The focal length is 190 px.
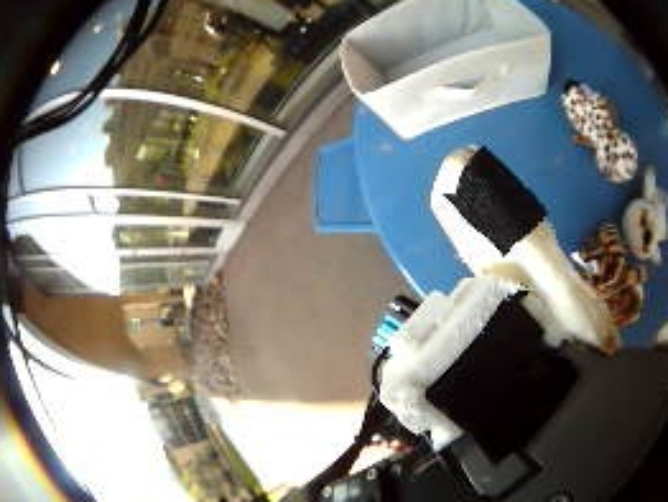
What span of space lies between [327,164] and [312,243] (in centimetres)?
84.2

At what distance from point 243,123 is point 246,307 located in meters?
2.433

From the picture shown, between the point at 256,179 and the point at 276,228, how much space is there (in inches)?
22.90

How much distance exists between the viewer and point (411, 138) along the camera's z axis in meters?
0.344

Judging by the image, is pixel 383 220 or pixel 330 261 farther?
pixel 330 261

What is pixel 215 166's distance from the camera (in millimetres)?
1762

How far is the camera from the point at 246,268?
2.695 metres

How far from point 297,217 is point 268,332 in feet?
4.950

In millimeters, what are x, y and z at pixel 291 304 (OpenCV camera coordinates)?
(-435, 548, 1932)

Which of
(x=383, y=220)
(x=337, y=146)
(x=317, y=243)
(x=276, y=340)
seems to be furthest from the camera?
(x=276, y=340)

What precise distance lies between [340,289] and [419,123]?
1.309 meters

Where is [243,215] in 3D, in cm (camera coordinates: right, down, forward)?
(-120.4, -47.1, 243.0)

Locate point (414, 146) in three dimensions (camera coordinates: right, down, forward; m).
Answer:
(0.160, -0.214, 0.343)

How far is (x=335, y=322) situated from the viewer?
1.531 m

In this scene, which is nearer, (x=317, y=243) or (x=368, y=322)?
(x=368, y=322)

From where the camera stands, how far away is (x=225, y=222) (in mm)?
2457

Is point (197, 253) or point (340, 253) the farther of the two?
point (197, 253)

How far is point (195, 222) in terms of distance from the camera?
87.73 inches

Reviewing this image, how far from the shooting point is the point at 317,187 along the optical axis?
1011 millimetres

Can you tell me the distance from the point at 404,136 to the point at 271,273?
2.101 meters

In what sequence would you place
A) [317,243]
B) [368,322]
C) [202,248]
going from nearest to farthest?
[368,322]
[317,243]
[202,248]

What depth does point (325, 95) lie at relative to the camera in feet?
4.357

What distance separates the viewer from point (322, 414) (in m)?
1.666
